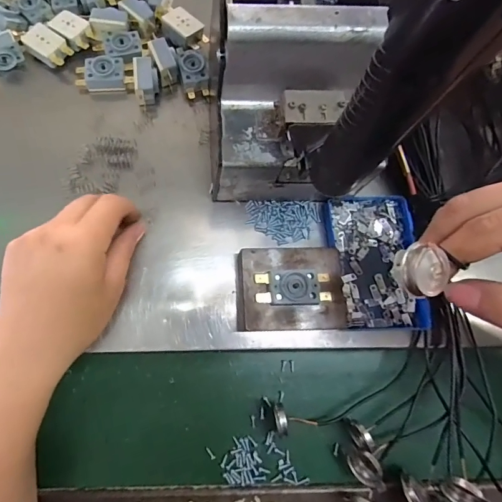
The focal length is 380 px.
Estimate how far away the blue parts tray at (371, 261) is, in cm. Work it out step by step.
Edge pixels: (362, 197), (391, 328)
Actual size: about 11.5 cm
Size in the image = sqrt((391 - 362)^2 + (328 - 197)^2) = 134 px
Depth = focal length * actual size / size in the image = 380 * 11.5 / 134 = 32.6 cm
